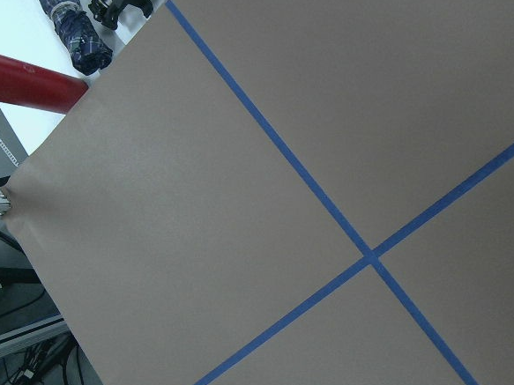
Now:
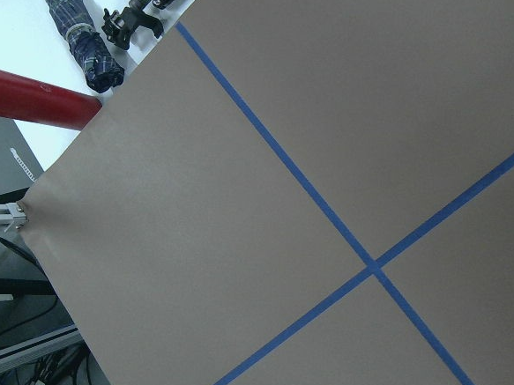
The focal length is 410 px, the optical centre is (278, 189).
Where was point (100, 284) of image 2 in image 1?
[88, 273]
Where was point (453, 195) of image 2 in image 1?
[454, 182]
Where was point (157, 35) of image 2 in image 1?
[146, 14]
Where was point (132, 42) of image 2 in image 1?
[120, 22]
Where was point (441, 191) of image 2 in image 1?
[442, 179]
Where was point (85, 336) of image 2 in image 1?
[72, 326]
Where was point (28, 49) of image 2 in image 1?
[11, 29]
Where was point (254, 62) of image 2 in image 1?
[248, 42]
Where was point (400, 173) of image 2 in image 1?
[400, 159]
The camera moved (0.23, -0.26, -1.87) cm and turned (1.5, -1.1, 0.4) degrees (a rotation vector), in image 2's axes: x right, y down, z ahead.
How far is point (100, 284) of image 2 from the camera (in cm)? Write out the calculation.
In image 1: (88, 273)
Lens distortion: small
Corrected for the turn = (88, 273) rotated by (-1.5, 1.1, -0.4) degrees = (97, 285)
Disparity in x = 97 - 100 = -3 px, too small to triangulate
Depth ≈ 58.2 cm
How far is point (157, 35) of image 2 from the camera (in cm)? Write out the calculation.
In image 1: (146, 14)
Lens distortion: small
Corrected for the turn = (146, 14) rotated by (-1.5, 1.1, -0.4) degrees = (155, 28)
Disparity in y = 28 - 35 = -7 px, too small to triangulate
Depth ≈ 66.4 cm
